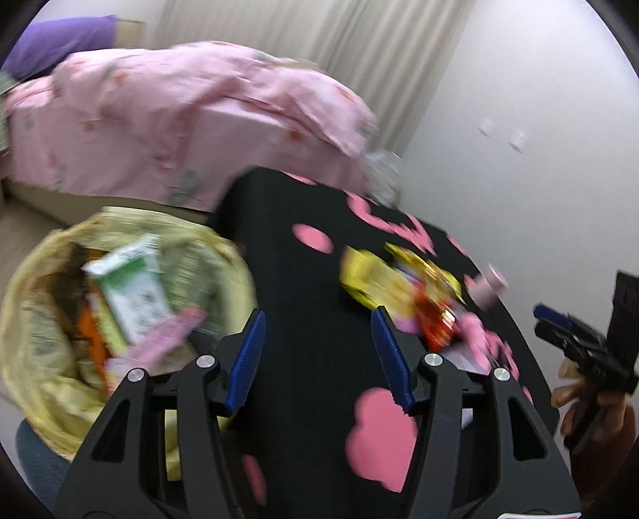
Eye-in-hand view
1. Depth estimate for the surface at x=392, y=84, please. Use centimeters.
It's roughly 174.9 centimeters from the lens.
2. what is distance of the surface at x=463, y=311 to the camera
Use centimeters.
Its depth is about 27.7 centimeters.
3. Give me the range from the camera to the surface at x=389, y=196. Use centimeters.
Approximately 185.9 centimeters.
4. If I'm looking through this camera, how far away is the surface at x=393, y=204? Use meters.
Around 1.907 meters.
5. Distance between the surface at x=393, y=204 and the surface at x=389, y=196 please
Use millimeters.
Roughly 92 millimeters.
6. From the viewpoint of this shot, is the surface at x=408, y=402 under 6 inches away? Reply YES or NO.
YES
